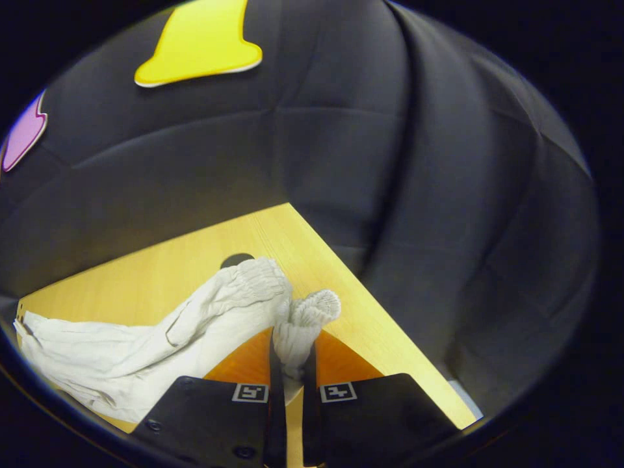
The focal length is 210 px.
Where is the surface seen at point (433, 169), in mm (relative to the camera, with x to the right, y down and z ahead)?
(242, -141, 341)

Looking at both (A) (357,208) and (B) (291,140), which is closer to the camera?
(B) (291,140)

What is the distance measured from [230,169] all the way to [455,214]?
0.440 meters

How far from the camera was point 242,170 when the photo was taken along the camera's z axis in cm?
32.2

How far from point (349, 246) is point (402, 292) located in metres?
0.206

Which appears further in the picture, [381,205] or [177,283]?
[381,205]

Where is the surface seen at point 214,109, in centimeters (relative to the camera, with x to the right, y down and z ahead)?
(-13.0, -20.2, 22.1)

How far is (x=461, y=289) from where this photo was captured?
1.356 ft

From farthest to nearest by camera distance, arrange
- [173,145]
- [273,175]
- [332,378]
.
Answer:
1. [273,175]
2. [173,145]
3. [332,378]

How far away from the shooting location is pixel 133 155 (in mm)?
195

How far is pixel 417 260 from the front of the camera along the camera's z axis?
448 millimetres

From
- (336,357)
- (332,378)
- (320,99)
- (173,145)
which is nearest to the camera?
(332,378)

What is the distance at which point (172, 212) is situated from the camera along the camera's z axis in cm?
30.2

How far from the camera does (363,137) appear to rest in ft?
1.156

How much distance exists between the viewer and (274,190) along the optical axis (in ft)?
1.270

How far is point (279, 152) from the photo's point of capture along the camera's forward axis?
1.086 feet

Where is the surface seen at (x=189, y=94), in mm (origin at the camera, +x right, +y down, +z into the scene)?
(-156, -218, 182)

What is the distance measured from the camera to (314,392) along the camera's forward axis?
0.218 ft

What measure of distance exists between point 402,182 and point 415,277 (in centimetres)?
26.2

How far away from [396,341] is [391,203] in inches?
12.82

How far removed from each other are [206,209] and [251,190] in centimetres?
9.2

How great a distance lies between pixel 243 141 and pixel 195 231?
0.211 meters

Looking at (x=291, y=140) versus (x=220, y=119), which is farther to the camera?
(x=291, y=140)
